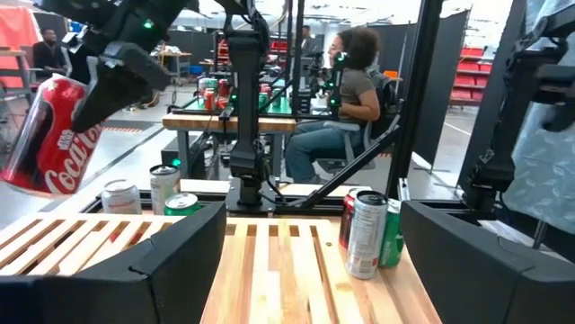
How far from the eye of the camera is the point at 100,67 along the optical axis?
278 millimetres

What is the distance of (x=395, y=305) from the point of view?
0.487 meters

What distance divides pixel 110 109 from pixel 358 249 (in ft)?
1.440

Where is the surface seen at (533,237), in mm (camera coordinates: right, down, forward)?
(2001, 597, 2361)

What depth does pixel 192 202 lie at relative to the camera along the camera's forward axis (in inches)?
20.64

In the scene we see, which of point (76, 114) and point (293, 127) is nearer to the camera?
point (76, 114)

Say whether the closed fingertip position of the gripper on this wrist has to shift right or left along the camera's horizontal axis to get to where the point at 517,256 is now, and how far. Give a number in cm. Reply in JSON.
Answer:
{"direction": "right", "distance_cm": 4.0}

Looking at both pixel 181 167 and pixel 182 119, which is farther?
pixel 181 167

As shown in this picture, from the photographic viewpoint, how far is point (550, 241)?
2.194 m

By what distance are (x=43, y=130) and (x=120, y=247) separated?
0.145 m

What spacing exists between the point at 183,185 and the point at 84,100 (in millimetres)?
558

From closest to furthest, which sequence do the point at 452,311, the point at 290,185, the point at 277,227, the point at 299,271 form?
the point at 452,311
the point at 299,271
the point at 277,227
the point at 290,185

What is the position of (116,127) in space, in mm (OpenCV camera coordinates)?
(-2553, -544, 4267)

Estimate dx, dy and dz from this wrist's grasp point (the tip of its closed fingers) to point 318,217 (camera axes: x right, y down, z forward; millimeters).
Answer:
(64, 115, 631)

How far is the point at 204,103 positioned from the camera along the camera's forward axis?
1.938 meters

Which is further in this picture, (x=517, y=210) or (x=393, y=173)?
(x=517, y=210)

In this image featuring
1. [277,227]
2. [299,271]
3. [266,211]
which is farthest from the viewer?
[266,211]

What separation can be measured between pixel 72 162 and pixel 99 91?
0.082 meters

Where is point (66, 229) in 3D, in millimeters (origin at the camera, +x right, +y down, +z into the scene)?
(-274, 80, 354)

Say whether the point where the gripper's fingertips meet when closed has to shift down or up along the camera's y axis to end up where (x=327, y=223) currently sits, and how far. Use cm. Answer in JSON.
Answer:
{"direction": "down", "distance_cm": 6.4}

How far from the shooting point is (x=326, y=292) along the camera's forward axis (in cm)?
30.7

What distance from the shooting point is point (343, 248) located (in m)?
0.616

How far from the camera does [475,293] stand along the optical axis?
2.76 inches

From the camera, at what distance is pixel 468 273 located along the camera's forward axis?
7.2cm

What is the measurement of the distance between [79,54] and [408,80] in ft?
1.987

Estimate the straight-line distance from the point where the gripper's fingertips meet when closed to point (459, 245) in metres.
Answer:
0.049

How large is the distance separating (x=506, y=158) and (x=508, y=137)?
55 millimetres
